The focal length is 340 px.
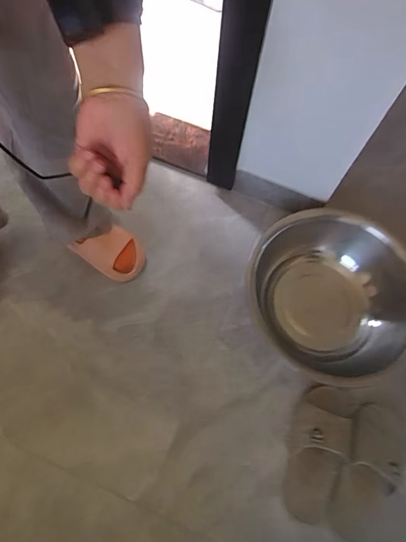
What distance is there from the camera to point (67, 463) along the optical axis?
68.2 centimetres

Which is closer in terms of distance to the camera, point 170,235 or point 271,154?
point 271,154

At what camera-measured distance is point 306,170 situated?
0.78m

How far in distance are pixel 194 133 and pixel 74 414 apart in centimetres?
76.7

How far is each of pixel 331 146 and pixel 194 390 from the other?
58.2 centimetres

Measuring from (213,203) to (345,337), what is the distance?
46.8 centimetres

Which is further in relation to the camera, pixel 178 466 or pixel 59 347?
pixel 59 347

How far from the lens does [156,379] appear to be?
0.74 metres

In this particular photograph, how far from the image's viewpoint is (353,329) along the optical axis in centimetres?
81.1

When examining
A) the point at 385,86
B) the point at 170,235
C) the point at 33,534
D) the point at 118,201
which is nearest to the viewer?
the point at 118,201

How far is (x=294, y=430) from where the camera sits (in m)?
0.71

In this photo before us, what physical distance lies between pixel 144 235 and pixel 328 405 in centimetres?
57.9

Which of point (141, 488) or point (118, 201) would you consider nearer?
point (118, 201)

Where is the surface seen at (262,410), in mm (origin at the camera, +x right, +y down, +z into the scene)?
(127, 297, 729)

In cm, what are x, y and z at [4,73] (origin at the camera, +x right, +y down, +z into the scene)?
(-25.8, -25.7, 44.6)

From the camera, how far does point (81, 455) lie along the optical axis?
0.69m

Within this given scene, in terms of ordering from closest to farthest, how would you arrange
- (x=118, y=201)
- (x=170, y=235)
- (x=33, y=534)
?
1. (x=118, y=201)
2. (x=33, y=534)
3. (x=170, y=235)

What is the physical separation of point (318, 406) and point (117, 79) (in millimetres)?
702

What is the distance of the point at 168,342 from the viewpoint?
2.523 ft

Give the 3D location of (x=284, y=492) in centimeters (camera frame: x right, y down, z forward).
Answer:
(16.0, 43.4, 67.3)

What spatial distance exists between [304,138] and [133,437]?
2.318 feet

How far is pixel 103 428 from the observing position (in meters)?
0.70

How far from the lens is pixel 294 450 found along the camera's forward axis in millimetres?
697
